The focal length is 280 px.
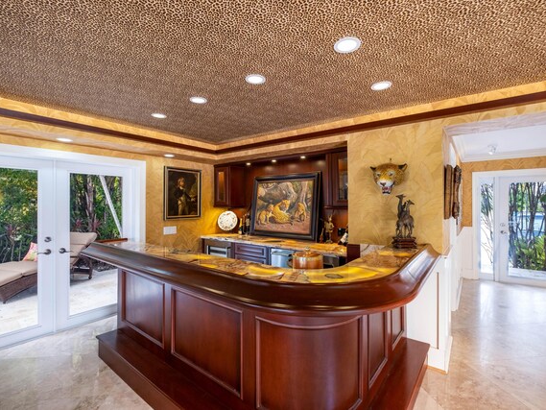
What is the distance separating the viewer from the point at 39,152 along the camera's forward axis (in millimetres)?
3113

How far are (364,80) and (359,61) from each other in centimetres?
31

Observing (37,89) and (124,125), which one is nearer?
(37,89)

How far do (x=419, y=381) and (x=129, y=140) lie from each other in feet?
12.5

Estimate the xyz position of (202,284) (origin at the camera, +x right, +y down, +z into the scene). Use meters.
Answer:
(-0.39, 0.45, 1.57)

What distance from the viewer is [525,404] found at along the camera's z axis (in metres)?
2.12

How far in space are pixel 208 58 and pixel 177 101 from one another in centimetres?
91

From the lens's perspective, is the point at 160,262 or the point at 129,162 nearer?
the point at 160,262

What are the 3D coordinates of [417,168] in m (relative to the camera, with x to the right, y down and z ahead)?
(1.41, -0.35, 2.73)

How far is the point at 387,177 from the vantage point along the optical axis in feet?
8.86

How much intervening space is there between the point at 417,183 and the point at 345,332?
1.83 meters

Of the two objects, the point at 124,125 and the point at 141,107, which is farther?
the point at 124,125

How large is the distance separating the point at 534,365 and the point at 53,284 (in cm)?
516

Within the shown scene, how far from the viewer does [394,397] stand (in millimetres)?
1775

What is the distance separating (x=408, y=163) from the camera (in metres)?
2.78

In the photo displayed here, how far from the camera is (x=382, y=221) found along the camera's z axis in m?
2.92

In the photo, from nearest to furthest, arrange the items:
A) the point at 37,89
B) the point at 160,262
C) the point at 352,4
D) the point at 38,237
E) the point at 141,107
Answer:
the point at 352,4 → the point at 160,262 → the point at 37,89 → the point at 141,107 → the point at 38,237

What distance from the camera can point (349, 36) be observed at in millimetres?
1560

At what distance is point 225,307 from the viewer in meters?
1.68

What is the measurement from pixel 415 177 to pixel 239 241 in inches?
103

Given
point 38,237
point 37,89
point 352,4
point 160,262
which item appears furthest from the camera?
point 38,237

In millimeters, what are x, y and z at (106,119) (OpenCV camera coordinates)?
(-1876, -959, 3140)

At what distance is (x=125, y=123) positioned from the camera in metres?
3.31
